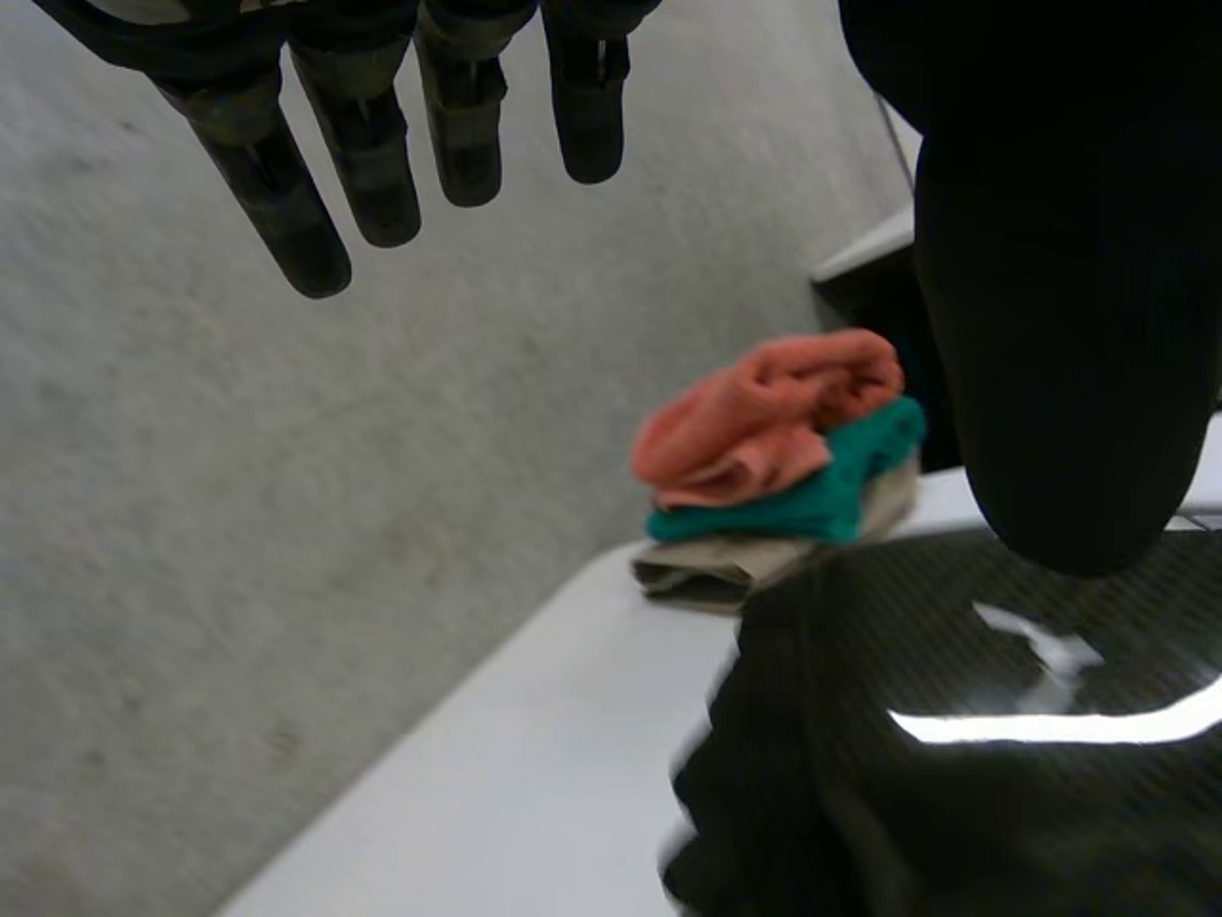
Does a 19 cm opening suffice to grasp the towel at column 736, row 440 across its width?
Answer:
yep
